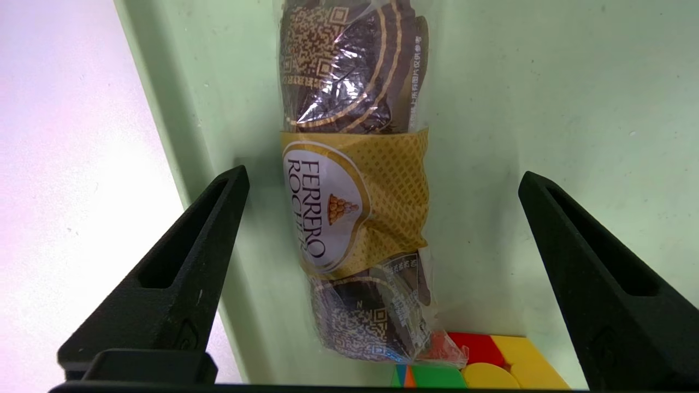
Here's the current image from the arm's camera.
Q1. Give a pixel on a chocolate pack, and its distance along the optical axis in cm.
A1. 355,207, 9.6 centimeters

